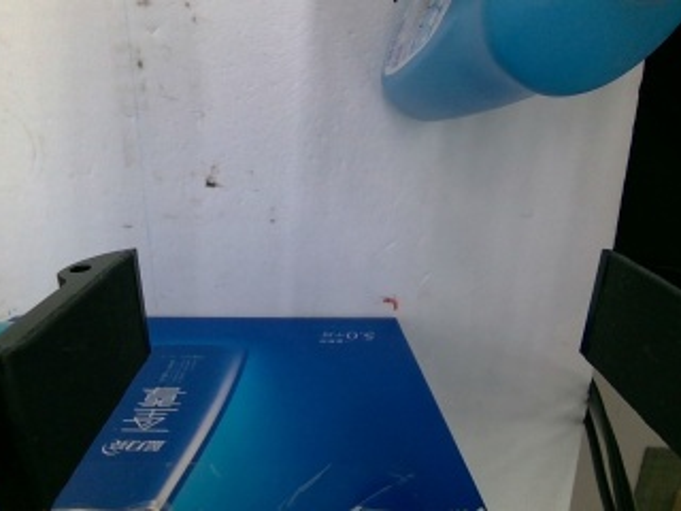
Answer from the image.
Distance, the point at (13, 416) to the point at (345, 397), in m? About 0.162 m, straight-line.
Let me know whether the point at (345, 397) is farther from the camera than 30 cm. no
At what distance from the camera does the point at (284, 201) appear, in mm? It's about 279 mm away.
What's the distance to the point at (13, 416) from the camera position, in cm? Roughly 5.9 cm.
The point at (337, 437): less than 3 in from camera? no
